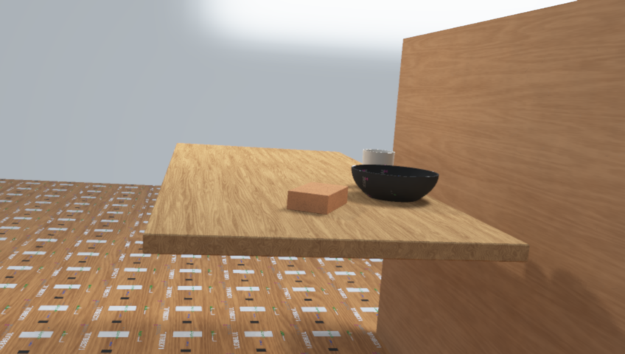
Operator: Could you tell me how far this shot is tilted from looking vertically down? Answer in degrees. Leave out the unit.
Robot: 82
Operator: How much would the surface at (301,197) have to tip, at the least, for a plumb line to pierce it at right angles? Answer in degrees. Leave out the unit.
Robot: 90
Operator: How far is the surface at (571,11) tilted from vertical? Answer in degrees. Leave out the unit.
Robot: 0
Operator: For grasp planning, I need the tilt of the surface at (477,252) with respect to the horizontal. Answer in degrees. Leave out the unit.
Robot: 90
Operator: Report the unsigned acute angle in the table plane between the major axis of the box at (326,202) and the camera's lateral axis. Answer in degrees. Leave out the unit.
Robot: 72
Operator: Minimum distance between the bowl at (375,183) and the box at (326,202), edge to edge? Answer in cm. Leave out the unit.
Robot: 6.3
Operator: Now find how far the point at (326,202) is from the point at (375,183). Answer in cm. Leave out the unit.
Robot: 19.7
